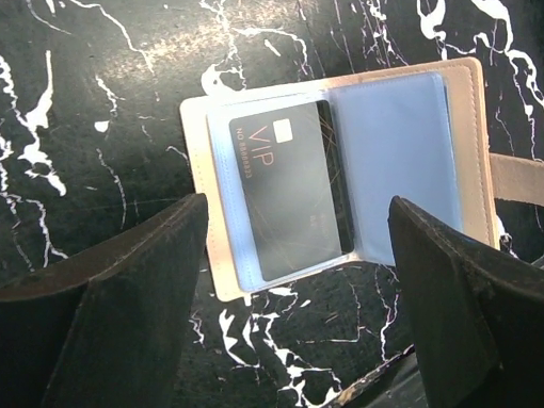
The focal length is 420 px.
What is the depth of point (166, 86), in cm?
20.1
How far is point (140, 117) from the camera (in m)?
0.198
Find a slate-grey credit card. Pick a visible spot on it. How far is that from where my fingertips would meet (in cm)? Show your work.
Where the fingertips would meet: pixel (297, 206), depth ≈ 14.9 cm
Slate-grey credit card: pixel (285, 147), depth ≈ 22.0 cm
Forward = object depth − fingertip depth = 22.0 − 14.9 = 7.1 cm
Right of the fingertips ≈ -0.7 cm
Down from the fingertips ≈ -2.2 cm
Distance = √(forward² + right² + down²) = √(7.1² + (-0.7)² + (-2.2)²) = 7.5 cm
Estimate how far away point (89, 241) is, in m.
0.196
